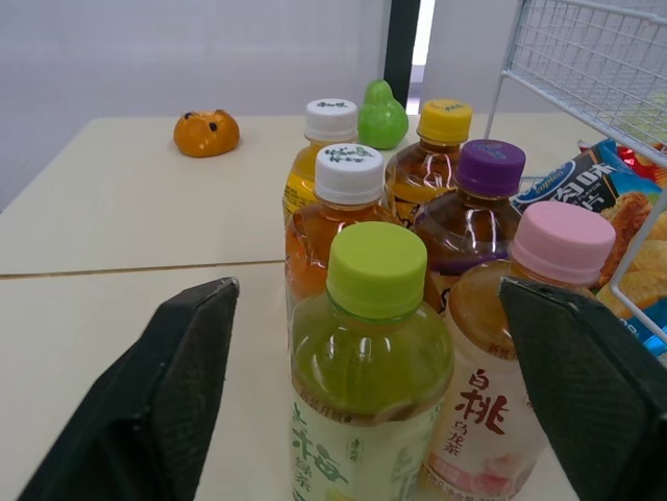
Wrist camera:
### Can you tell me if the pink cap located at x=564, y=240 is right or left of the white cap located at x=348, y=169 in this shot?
right

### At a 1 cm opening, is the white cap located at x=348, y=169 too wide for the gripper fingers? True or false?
true

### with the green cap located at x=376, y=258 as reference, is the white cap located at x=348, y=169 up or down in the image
up

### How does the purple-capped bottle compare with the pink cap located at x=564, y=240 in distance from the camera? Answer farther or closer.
farther

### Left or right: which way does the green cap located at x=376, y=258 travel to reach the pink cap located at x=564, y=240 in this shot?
right

